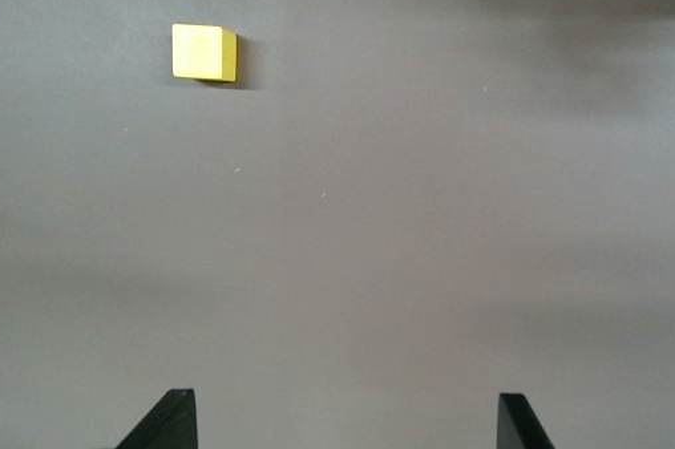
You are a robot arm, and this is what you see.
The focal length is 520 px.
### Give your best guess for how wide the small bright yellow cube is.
approx. 2.4 inches

